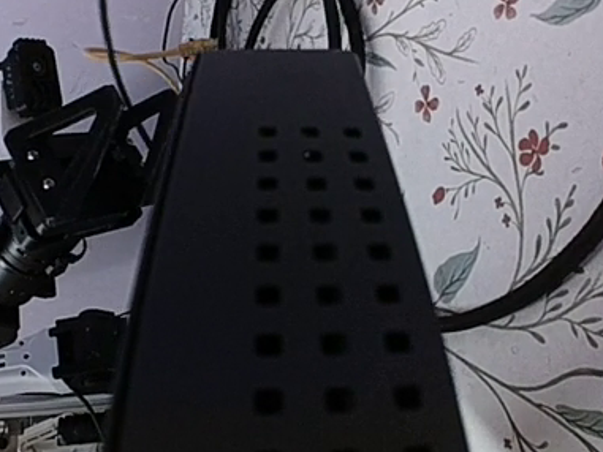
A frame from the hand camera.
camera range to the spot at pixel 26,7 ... 55 cm
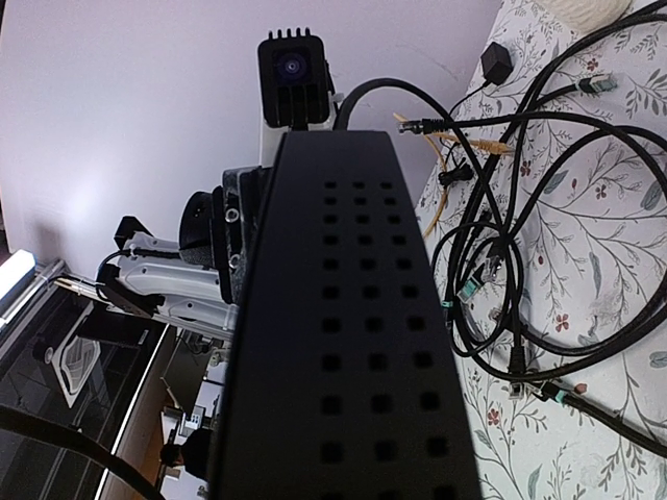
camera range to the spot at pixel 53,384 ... 297 cm
